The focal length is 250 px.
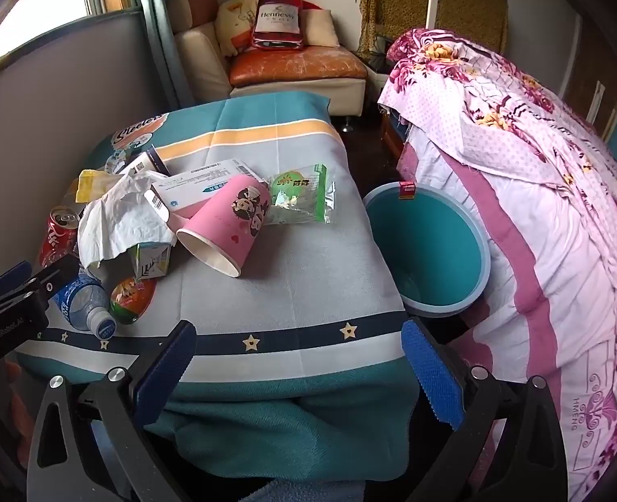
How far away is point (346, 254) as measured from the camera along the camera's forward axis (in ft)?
0.874

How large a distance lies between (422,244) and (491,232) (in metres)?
0.152

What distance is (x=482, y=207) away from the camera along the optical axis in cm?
39.8

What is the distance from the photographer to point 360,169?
114.1 cm

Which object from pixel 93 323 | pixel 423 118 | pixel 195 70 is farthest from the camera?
pixel 195 70

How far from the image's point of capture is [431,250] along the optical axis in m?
0.479

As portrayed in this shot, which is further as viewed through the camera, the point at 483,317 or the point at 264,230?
the point at 483,317

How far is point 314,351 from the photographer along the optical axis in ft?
0.694

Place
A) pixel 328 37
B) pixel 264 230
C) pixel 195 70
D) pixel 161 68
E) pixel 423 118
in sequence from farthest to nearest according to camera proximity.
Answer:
pixel 328 37 → pixel 195 70 → pixel 161 68 → pixel 423 118 → pixel 264 230

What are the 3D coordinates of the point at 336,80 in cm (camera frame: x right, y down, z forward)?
(13.2, -76.9, 93.7)

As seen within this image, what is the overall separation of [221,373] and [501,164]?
1.672 ft

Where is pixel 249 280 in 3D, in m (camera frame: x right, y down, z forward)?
(-0.061, 0.030, 0.250)

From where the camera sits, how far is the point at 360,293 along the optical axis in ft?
0.795

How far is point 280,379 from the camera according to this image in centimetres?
19.7

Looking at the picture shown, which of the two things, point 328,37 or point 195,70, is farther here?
point 328,37

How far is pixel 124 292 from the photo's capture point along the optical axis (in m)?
0.212

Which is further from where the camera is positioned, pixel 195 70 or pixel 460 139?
pixel 195 70

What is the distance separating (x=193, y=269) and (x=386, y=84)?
0.790 meters

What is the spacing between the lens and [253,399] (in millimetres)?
191

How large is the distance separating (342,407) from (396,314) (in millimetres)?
106

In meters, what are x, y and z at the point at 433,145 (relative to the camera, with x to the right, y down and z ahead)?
(0.305, -0.254, 0.513)

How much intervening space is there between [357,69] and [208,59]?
0.665 meters

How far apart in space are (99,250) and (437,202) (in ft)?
1.653
